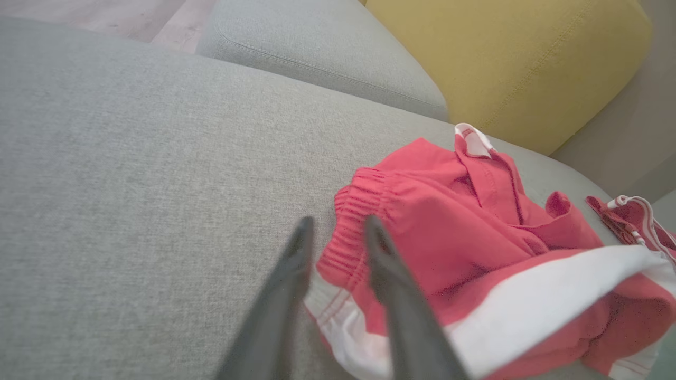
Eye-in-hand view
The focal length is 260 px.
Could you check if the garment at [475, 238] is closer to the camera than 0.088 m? no
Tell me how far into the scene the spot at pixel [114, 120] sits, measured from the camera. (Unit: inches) 6.6 in
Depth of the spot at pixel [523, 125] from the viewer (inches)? 23.4 in
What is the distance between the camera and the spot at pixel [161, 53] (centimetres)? 25.6 cm
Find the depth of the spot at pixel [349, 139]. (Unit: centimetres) 24.8 cm
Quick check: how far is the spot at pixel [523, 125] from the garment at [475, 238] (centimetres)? 63.3 cm
